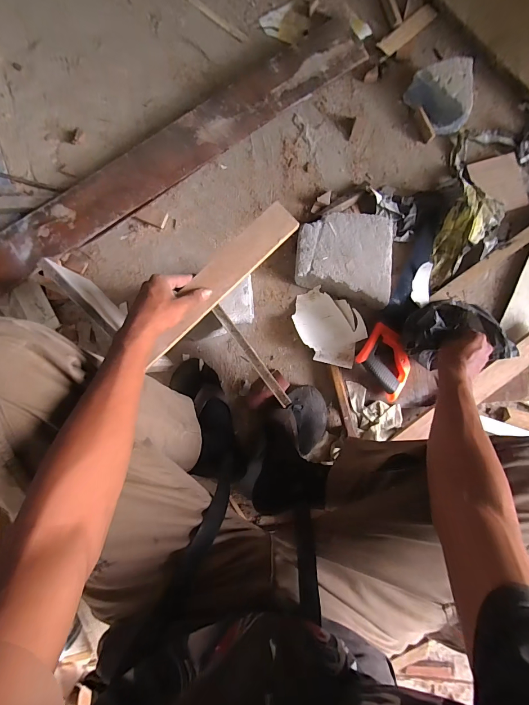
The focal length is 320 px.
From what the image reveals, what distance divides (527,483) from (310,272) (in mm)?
492

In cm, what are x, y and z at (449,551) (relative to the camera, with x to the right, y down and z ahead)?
(19.6, 21.0, 34.2)

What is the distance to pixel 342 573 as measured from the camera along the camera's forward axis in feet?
1.30

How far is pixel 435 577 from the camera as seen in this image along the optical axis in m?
0.39

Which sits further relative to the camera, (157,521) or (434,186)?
(434,186)

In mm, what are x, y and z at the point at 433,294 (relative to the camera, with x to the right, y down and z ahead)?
(383, -132, 734)

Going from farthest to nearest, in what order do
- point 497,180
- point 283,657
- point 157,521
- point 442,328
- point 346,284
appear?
point 497,180, point 346,284, point 442,328, point 157,521, point 283,657

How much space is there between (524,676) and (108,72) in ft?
3.86

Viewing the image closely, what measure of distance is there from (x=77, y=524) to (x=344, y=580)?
0.31 metres

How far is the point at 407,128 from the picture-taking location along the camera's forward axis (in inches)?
30.12

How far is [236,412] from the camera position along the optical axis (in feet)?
2.39

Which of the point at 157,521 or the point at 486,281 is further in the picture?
the point at 486,281

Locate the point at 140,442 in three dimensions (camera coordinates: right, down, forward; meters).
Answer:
(-0.166, 0.121, 0.434)

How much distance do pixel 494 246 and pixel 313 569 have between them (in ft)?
2.45

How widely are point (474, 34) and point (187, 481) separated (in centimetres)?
112.8

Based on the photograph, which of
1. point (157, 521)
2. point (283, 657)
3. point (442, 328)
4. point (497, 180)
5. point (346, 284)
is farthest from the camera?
point (497, 180)

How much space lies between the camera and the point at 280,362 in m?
0.73

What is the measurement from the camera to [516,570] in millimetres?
280

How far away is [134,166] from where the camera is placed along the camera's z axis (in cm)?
69.6

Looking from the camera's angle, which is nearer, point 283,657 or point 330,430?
point 283,657

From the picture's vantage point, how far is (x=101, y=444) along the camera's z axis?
0.31 metres

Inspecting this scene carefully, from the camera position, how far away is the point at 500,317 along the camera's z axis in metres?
0.73

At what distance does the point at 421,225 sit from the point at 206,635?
79.8 cm
